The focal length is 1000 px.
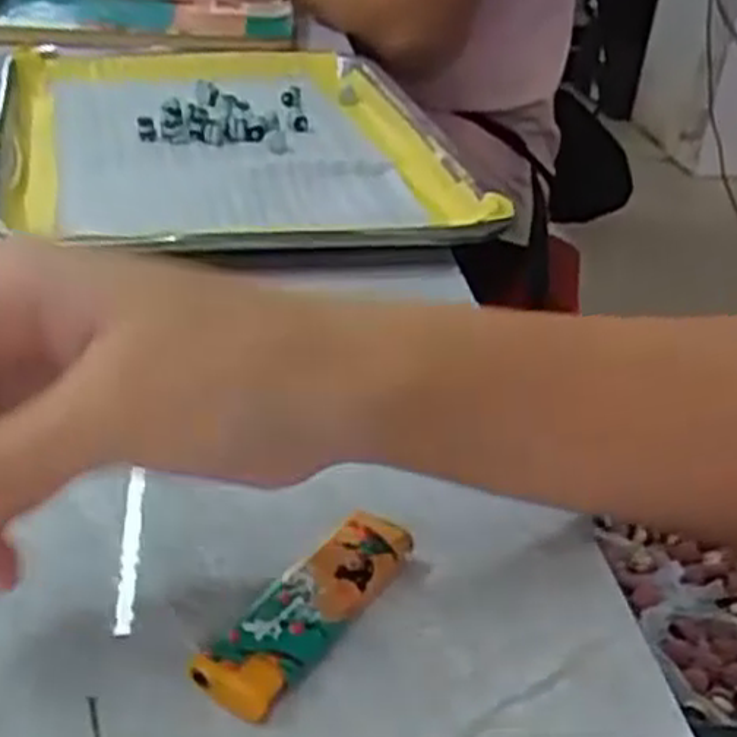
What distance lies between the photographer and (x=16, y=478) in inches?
8.08

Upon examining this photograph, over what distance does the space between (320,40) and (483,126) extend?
0.701ft

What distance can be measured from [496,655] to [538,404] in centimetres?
6.8

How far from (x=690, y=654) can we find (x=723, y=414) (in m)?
0.442

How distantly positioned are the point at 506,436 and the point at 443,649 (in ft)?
0.196

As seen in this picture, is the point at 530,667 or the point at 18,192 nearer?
the point at 530,667

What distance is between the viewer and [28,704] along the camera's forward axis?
23.3 cm

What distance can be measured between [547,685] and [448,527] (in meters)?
0.064

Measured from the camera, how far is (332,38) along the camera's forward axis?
2.906 ft

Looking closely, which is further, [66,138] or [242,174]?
[66,138]

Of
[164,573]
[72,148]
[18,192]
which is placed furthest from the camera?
[72,148]

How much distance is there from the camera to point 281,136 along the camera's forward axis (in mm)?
597

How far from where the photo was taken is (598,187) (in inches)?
47.48

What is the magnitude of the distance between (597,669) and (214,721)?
0.102 meters

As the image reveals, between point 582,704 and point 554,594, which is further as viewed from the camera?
point 554,594

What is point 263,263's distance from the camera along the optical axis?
465 mm

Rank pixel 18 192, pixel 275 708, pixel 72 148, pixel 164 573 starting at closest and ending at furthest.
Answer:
pixel 275 708 → pixel 164 573 → pixel 18 192 → pixel 72 148

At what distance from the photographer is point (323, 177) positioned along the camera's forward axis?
21.96 inches

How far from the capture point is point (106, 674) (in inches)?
9.61

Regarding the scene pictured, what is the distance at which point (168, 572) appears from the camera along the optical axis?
276 millimetres

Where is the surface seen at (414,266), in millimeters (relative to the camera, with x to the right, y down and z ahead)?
(21, -47, 483)

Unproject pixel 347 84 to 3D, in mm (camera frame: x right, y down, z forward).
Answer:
(-16, -197, 722)

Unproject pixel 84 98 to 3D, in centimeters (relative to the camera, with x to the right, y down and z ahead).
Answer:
(-18.2, -17.1, 64.9)
